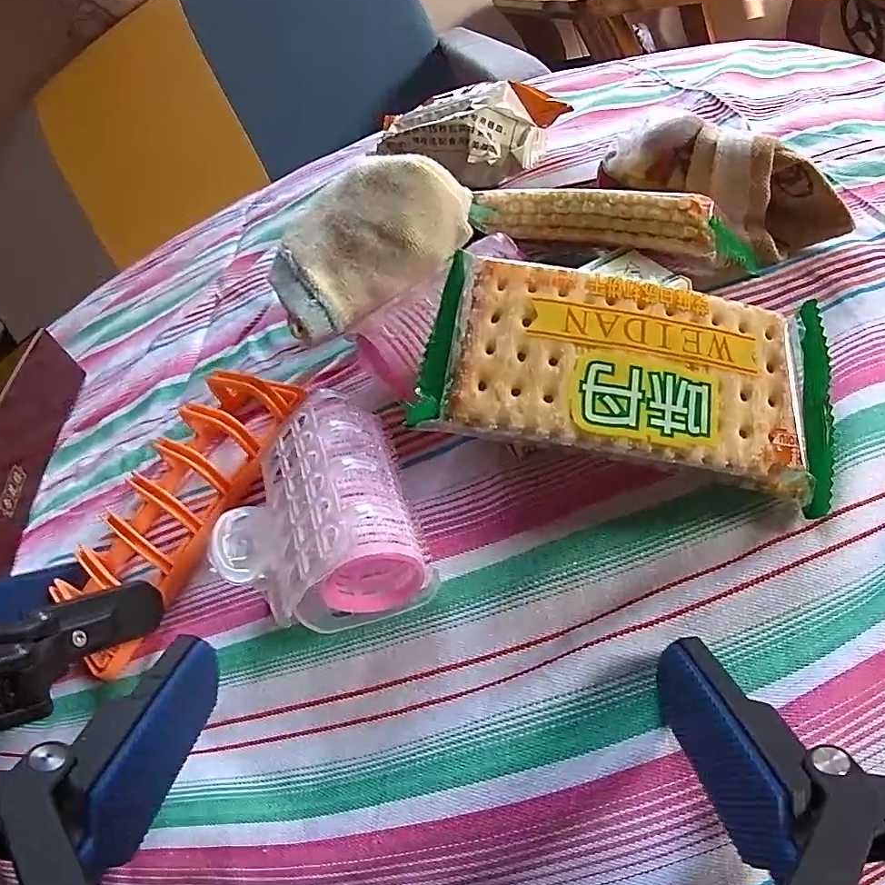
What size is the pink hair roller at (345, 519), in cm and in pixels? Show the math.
Physical size: about 5.4 cm
Edges: (271, 611), (394, 460)
Size in the image = sqrt((394 - 271)^2 + (611 - 460)^2) = 195 px
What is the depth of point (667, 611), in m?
0.121
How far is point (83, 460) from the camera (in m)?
0.280
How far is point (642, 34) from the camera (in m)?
0.656
